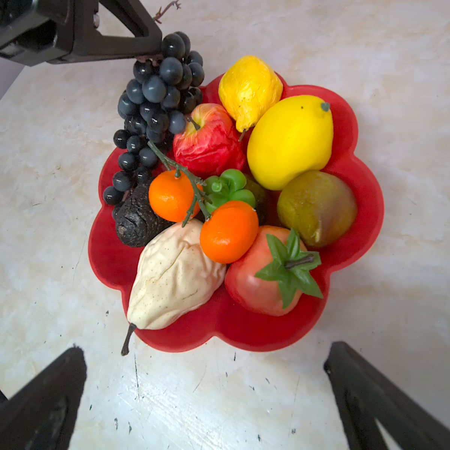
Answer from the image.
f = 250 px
Where is the red apple at (207, 147) relative to my fingertips, in my own frame? I need it in mm. Reply in plain English. Answer: 2 mm left, 38 mm up and 168 mm forward in the hand's frame.
How far in front of the tool tip does the glossy red flower-shaped plastic bowl at (252, 332) sit along the approach axis, ignoring sideways offset? I need it in mm. Reply in plain English. Answer: 62 mm ahead.
Estimate the left/right move needed to align the gripper with the glossy red flower-shaped plastic bowl at (252, 332). I need it in mm. Reply in plain English. Answer: Probably 30 mm right.
What lateral offset separates the dark wrinkled avocado at (139, 224) from the gripper's fingertips? I need it in mm. Reply in plain English. Answer: Just about 59 mm left.
